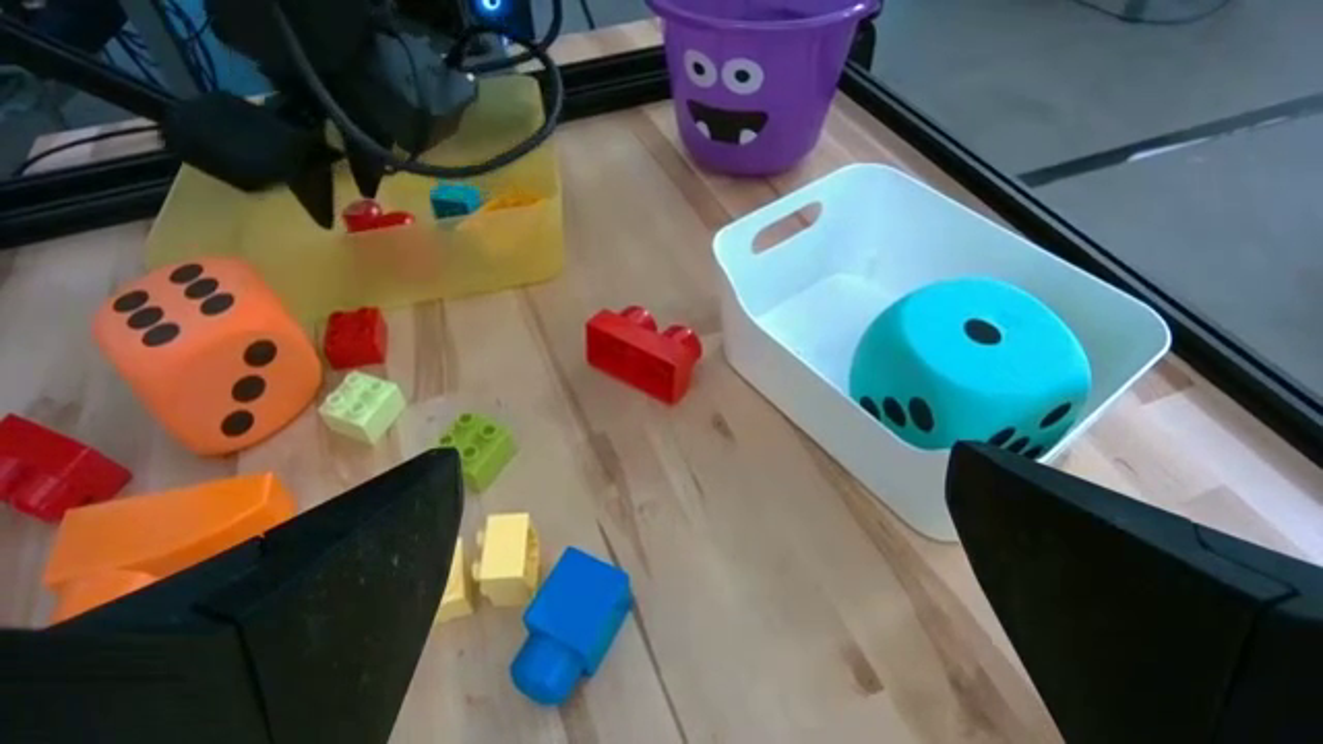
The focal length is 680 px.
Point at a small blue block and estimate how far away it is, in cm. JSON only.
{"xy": [575, 612], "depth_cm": 28.1}
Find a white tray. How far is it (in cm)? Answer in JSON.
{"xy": [894, 238], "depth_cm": 43.2}
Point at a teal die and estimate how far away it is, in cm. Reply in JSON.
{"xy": [972, 362], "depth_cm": 29.2}
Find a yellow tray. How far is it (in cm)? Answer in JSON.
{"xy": [488, 251], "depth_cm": 43.5}
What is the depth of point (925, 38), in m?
2.748
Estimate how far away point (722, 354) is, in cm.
41.8
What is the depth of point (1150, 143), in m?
2.166
